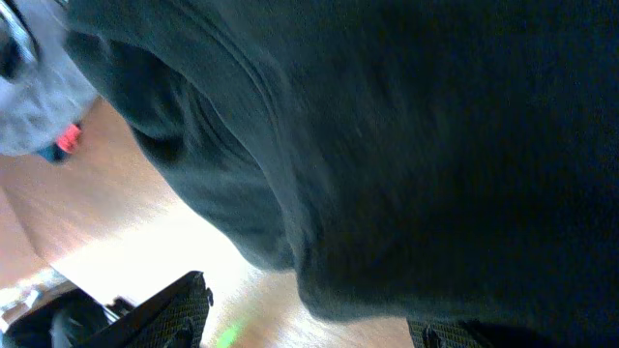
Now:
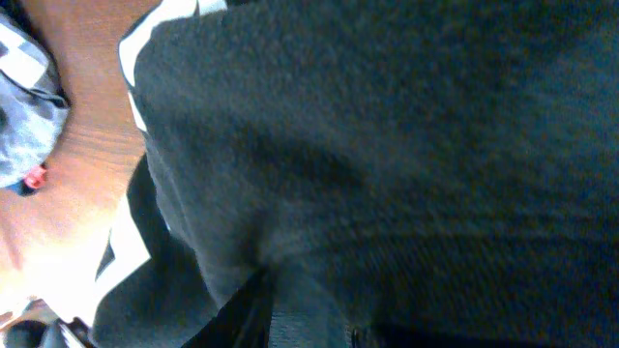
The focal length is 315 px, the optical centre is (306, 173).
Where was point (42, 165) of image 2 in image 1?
[77, 125]
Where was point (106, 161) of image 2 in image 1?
hidden
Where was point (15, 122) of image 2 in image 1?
[54, 57]
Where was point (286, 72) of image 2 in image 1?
out of view
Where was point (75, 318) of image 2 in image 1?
[117, 299]
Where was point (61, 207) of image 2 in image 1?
[102, 172]
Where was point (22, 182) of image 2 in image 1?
[55, 145]
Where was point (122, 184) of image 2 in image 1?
hidden
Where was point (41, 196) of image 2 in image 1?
[71, 164]
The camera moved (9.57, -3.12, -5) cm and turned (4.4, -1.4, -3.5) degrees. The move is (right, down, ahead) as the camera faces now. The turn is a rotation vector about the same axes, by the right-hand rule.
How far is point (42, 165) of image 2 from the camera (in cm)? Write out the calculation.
Match in image 1: (77, 125)
Lens distortion: small
Corrected for the turn = (77, 125) rotated by (-4.4, 1.4, 3.5) degrees = (93, 137)
Disparity in x = 93 - 42 = 51 px
Pixels from centre = 93 - 306 = -213 px
Depth = (focal length × move right - pixels from centre × move ahead) / disparity = (315 × 9.57 - (-213) × (-5)) / 51 = (3014.55 - 1065) / 51 = 1949.55 / 51 = 38.2 cm
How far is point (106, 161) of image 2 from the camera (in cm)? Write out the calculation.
Match in image 1: hidden, so can't triangulate
Depth by eye ≈ 27.7 cm
